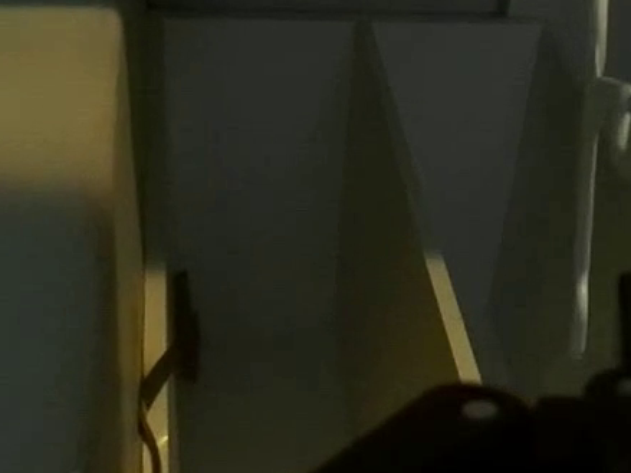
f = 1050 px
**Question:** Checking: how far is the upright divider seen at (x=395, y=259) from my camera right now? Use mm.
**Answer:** 831 millimeters.

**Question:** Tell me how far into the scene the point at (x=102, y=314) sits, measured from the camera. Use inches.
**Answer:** Roughly 14.5 inches.

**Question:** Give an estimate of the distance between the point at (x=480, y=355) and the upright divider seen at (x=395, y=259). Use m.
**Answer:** The distance is about 0.375 meters.

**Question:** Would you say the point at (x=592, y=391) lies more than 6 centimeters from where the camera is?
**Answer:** Yes.

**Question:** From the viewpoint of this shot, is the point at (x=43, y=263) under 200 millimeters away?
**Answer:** No.

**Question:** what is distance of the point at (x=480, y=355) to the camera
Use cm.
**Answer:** It's about 116.7 centimeters away.

